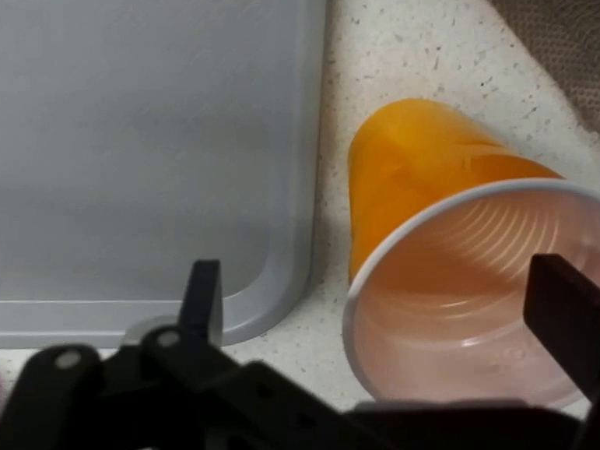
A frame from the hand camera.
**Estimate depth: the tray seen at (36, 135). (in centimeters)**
24.7 cm

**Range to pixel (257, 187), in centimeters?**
26.5 cm

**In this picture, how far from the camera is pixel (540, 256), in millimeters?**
160 mm

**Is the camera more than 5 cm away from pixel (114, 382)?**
yes

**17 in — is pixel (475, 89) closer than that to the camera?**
yes

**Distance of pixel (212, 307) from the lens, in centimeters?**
13.2 cm

